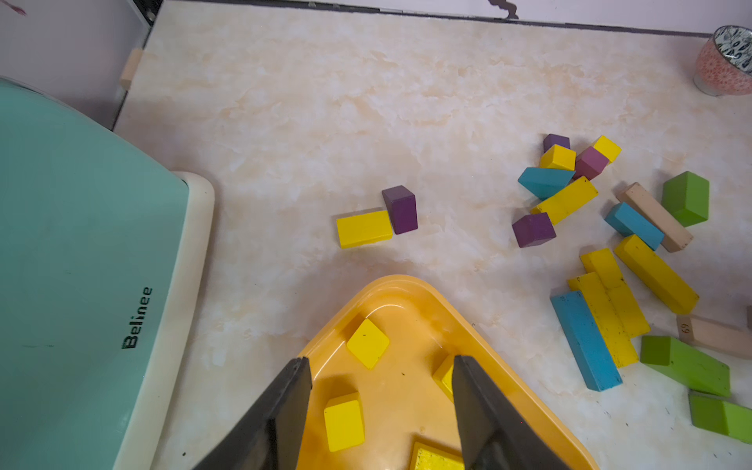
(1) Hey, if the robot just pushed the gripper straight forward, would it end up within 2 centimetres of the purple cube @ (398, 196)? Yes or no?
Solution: no
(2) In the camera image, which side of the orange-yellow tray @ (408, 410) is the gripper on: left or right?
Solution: left
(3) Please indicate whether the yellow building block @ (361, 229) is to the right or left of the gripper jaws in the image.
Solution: left
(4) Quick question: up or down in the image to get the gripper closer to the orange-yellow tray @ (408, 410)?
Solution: down
